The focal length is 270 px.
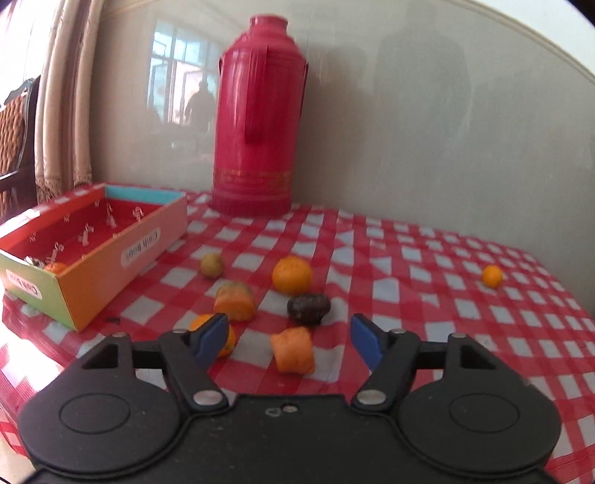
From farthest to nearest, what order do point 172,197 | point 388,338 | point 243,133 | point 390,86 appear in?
point 390,86, point 243,133, point 172,197, point 388,338

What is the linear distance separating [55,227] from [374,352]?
0.40 m

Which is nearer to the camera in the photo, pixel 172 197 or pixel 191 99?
pixel 172 197

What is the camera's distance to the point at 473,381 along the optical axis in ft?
0.18

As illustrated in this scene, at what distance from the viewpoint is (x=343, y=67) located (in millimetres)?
446

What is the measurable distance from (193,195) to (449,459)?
57.4 cm

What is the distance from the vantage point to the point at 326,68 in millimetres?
454

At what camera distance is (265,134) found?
394 mm

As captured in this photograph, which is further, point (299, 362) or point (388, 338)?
point (299, 362)

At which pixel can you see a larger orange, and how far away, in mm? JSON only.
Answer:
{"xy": [292, 276], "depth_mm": 258}

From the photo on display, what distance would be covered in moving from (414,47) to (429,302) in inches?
19.02

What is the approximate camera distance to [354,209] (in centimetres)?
55.6

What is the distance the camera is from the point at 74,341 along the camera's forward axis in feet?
0.54

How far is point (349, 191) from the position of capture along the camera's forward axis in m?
0.54

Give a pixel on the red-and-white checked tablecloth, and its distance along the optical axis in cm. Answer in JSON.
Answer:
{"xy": [465, 298], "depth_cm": 29.1}

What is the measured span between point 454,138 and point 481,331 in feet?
1.32

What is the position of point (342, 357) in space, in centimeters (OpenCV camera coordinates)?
(3.9, 8.0, 19.9)

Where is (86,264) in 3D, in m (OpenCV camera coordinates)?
(-0.167, 0.010, 0.180)

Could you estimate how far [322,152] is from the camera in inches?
20.64
